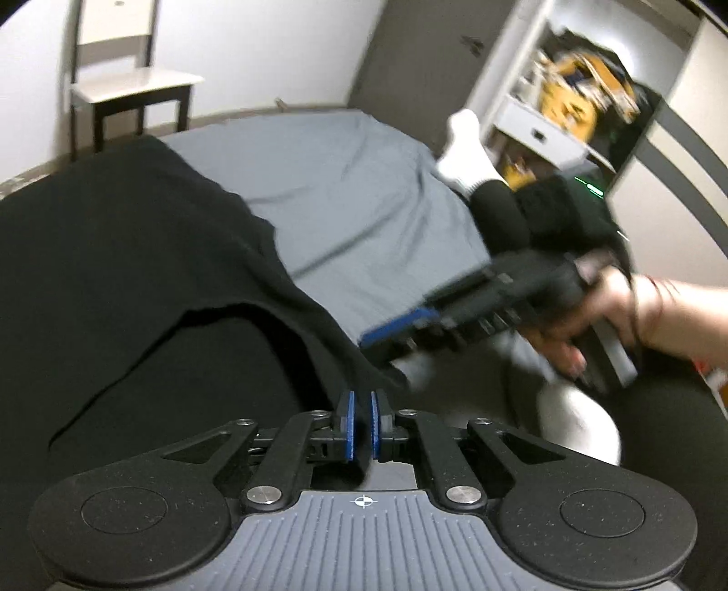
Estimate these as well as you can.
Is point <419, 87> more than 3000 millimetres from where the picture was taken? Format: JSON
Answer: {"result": false}
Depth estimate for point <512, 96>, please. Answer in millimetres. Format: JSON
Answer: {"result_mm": 1336}
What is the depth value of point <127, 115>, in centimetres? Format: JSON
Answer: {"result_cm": 98.3}
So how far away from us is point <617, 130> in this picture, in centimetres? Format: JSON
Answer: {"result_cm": 108.1}
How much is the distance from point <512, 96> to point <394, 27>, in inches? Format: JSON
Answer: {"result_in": 42.4}
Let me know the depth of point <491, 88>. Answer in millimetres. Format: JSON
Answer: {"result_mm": 1643}
